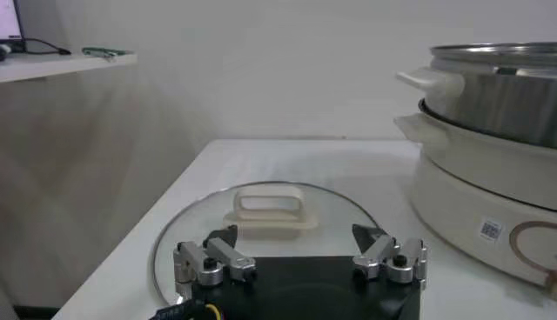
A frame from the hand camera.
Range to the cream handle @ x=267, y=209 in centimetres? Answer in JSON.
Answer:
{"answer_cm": 34.0}
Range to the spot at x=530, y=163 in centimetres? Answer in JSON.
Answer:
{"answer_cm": 24.5}
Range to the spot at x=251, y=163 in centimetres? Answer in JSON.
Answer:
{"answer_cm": 58.0}
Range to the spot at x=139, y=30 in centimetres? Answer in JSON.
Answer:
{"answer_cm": 64.5}
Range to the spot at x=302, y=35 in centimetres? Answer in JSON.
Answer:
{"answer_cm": 61.9}
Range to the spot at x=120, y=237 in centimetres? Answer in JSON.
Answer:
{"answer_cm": 88.8}
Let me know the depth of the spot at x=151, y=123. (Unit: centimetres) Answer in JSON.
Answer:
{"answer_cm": 73.0}
